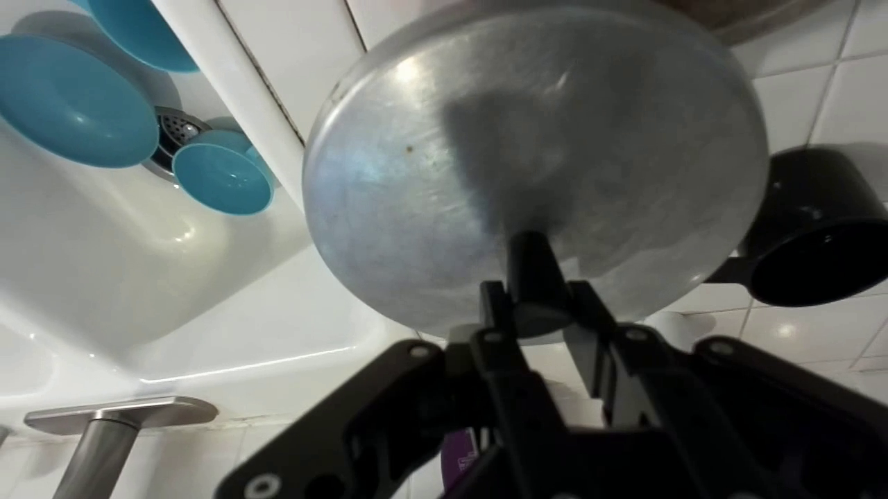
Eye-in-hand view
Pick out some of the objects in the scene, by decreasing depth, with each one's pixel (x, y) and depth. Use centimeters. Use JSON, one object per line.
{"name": "white sink", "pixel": [115, 285], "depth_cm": 59.6}
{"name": "blue cup", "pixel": [222, 170], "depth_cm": 54.1}
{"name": "metal sink strainer", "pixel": [176, 127], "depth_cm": 52.2}
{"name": "blue bowl", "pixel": [73, 105], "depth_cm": 48.3}
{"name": "blue cup", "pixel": [137, 27], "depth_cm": 39.3}
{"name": "black mug", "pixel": [818, 234], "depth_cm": 29.0}

